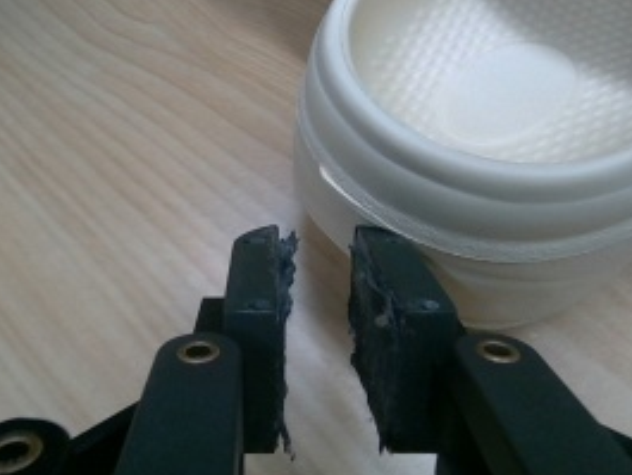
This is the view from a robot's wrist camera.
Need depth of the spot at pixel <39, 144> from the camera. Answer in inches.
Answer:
6.6
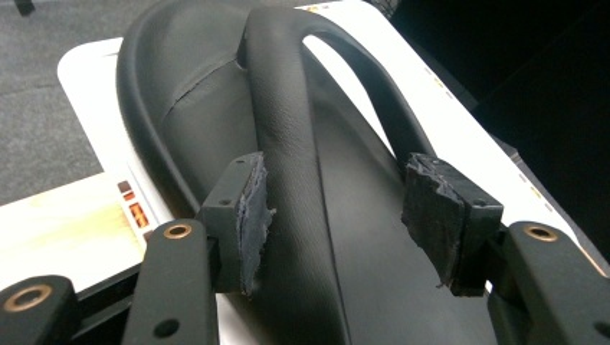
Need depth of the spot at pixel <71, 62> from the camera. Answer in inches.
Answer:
6.5
